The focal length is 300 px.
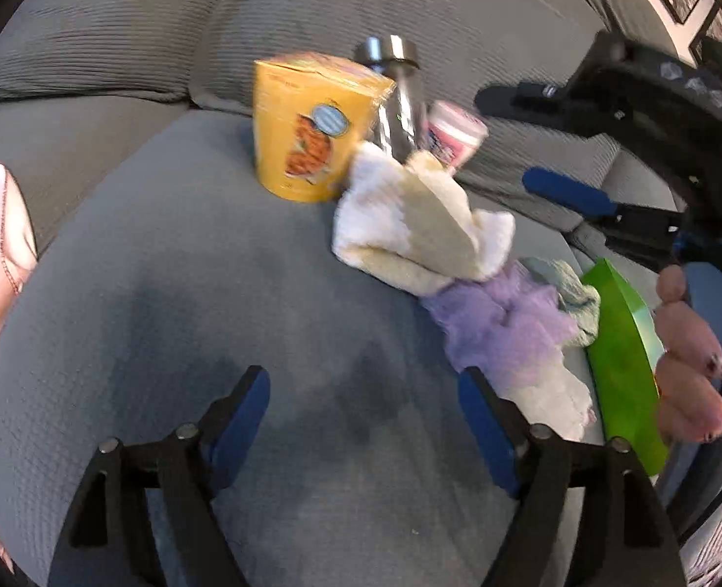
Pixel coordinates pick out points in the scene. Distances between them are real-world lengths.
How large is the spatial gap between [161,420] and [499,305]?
0.22 m

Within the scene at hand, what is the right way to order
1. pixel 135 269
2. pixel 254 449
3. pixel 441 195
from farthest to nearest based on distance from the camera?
1. pixel 441 195
2. pixel 135 269
3. pixel 254 449

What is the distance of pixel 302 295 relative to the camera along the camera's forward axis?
0.596 ft

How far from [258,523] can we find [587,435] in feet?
0.94

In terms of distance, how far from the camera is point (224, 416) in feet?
0.25

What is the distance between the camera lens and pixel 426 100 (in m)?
0.28

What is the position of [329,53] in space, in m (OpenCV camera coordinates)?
(-0.035, -0.258, 0.246)

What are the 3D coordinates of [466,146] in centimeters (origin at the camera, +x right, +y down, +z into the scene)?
(10.8, -15.0, 26.7)

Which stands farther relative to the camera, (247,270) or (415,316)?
(415,316)

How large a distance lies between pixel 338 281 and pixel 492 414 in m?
0.14

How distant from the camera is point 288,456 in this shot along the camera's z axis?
124mm

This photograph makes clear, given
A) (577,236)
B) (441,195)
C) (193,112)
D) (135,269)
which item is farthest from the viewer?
(577,236)

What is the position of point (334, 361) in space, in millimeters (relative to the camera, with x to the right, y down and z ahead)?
(-15, 38, 163)

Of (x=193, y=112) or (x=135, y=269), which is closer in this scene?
(x=135, y=269)

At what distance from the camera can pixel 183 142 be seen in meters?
0.23

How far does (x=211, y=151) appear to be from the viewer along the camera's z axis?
239mm

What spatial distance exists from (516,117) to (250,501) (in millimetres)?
195

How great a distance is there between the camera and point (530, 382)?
17.1 cm

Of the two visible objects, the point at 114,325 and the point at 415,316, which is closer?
the point at 114,325

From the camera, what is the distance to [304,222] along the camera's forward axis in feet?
0.73

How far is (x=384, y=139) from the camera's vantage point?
254 millimetres

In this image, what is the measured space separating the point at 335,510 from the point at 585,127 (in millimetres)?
188

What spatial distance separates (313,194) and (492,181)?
26.4 centimetres
